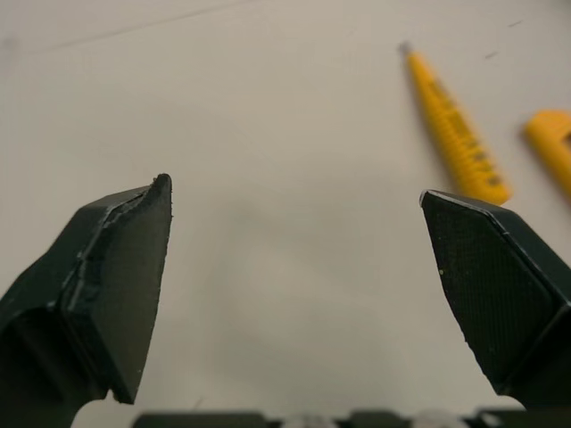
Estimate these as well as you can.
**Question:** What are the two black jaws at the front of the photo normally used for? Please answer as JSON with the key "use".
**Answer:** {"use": "grasping and holding objects"}

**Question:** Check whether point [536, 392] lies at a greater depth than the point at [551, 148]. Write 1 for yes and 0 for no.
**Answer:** 0

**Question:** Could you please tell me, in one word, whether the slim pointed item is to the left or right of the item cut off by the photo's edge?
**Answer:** Left

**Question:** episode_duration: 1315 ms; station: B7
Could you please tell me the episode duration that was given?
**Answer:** 1315 ms

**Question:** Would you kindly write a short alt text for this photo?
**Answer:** Black gripper over a pale surface with yellow items

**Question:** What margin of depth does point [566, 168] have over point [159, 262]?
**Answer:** About 92 mm.

